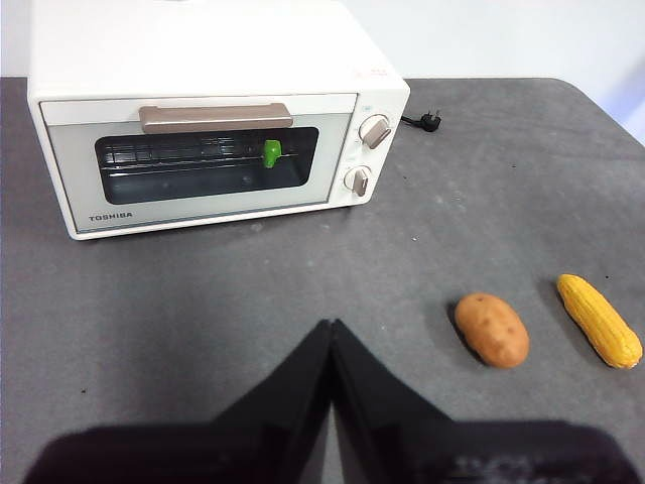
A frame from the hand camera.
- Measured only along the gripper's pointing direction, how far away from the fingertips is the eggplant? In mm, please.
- 401 millimetres
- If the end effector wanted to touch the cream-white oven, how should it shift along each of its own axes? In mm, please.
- left by 103 millimetres, then up by 38 millimetres, then forward by 328 millimetres
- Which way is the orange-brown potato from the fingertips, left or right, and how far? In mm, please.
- right by 174 millimetres
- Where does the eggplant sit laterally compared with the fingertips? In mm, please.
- left by 66 millimetres
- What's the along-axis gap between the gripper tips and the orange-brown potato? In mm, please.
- 328 millimetres
